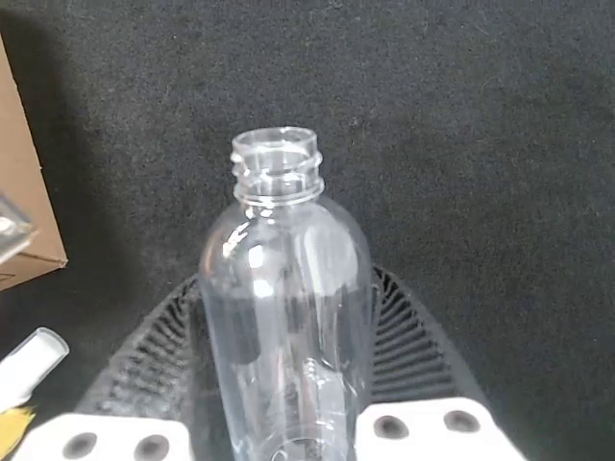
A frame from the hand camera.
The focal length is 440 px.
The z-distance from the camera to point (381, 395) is 9 centimetres.
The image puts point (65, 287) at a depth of 20 centimetres.
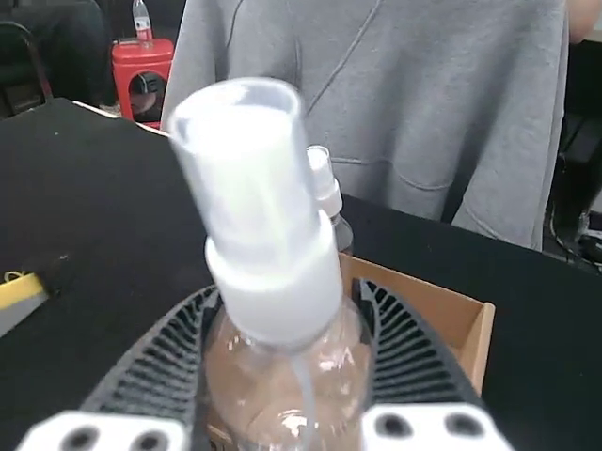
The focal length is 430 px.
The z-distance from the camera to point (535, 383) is 28 centimetres.
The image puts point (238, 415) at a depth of 11 centimetres.
